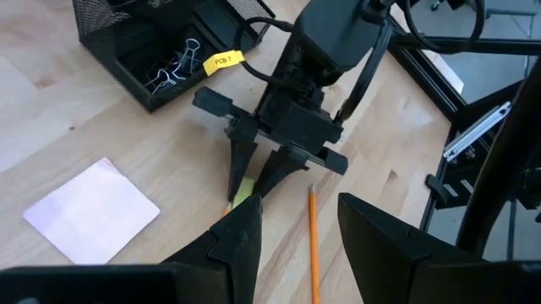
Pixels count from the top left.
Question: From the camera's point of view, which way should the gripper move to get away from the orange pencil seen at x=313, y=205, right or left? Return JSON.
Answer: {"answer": "left"}

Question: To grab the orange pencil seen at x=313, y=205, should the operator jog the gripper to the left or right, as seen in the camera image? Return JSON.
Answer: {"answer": "right"}

